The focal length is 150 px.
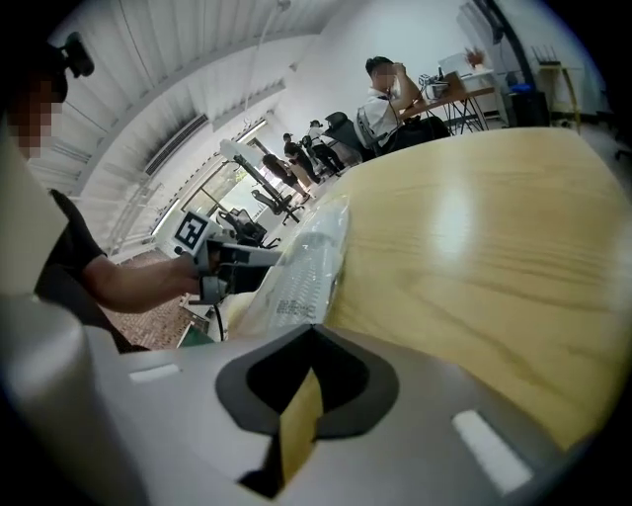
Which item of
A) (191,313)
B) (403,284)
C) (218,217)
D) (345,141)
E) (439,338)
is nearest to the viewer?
(439,338)

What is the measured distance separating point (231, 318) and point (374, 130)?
1.672 metres

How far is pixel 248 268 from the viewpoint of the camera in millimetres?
252

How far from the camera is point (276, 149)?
413.2 cm

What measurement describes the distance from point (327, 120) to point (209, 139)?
10.705 ft

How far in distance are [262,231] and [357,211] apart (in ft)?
8.800

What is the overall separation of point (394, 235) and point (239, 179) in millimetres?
5099

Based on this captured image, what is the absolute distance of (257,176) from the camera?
178.1 cm

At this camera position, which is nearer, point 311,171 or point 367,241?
point 367,241

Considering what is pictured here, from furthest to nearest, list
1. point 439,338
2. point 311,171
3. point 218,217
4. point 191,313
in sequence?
point 311,171 > point 191,313 > point 218,217 > point 439,338

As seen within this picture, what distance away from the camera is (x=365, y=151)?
1.369 meters

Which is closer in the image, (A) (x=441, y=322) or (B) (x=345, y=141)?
(A) (x=441, y=322)

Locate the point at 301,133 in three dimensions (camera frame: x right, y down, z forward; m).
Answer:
(-0.360, -3.402, 3.651)

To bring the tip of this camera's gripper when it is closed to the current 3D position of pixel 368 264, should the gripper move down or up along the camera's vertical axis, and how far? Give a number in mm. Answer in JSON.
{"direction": "up", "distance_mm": 38}

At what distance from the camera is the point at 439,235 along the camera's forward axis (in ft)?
0.411

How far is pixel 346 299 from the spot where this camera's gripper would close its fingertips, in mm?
66

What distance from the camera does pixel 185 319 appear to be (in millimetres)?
2446

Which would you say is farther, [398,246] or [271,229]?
[271,229]

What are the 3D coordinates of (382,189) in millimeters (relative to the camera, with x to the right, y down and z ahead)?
(130, -118, 256)

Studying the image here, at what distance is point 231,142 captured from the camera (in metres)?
1.354

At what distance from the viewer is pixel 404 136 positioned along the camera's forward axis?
91.4 cm

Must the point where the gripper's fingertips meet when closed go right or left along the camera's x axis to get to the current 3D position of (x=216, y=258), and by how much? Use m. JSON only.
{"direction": "left", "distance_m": 0.146}

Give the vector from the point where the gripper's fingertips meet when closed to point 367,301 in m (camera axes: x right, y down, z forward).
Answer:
(0.060, -0.003, 0.032)

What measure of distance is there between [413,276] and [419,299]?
2.4 cm

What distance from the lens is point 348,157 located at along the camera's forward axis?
3.228m

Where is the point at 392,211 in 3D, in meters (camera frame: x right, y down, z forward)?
(0.114, -0.057, 0.198)

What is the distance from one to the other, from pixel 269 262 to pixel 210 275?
94 millimetres
